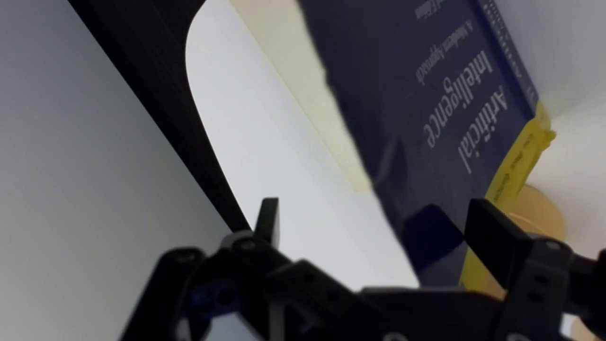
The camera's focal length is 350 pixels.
1. The dark blue cover at column 450, row 90 — depth in centimeters?
18.5 cm
2. What's the camera's distance to the yellow strip at column 518, row 161 in centimeters?
22.7 cm
3. Please estimate how far the yellow strip at column 518, row 161 lies from the dark blue cover at column 450, row 90. Answer in centimeters.
8.3 cm
4. what is distance of pixel column 226, row 46 to the camera
Answer in centimeters.
40.9 cm
5. Nearer to camera: pixel column 209, row 289, or pixel column 262, row 221?
pixel column 209, row 289
6. What depth would a depth sensor at the camera report for pixel column 381, row 108 in centimeters?
15.2 cm
7. Please estimate how far pixel column 209, row 289 lies from pixel column 226, row 46. Answer in centimeters.
35.7 cm
8. What distance separates pixel column 72, row 146 from the camera in centimeters?
128.4 cm
